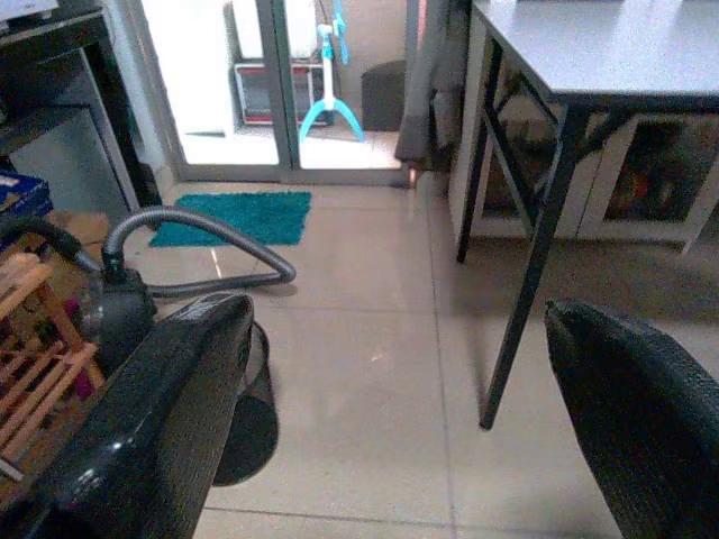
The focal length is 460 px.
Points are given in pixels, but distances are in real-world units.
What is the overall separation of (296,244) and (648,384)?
1.35 meters

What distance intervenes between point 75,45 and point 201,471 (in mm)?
1306

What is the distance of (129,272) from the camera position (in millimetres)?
917

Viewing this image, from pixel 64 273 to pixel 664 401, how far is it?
1108mm

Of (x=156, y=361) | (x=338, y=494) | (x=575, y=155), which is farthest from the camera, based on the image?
(x=338, y=494)

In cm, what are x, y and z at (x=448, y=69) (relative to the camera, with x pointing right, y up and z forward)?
(23.7, 55.9, 127.8)

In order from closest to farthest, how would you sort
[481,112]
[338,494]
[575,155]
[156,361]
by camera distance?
[156,361]
[575,155]
[338,494]
[481,112]

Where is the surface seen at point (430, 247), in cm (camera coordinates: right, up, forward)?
(20.0, 6.7, 137.0)

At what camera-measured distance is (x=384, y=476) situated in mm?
862

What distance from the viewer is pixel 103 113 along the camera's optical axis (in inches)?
50.10

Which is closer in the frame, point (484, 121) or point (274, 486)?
point (274, 486)

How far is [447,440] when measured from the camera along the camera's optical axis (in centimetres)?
91.0

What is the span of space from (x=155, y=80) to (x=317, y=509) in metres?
1.36

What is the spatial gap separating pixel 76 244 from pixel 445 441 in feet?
2.79

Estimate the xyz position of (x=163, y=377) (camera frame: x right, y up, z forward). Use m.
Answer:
(-0.028, -0.015, 0.065)

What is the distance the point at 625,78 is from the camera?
54.2 cm

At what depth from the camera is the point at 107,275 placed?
0.88 meters

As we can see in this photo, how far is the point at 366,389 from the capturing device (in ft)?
3.29

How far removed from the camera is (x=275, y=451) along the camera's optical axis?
0.90 m

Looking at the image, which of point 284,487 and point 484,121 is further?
point 484,121

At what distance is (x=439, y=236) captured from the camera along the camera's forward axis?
1407mm

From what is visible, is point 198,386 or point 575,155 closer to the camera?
point 198,386
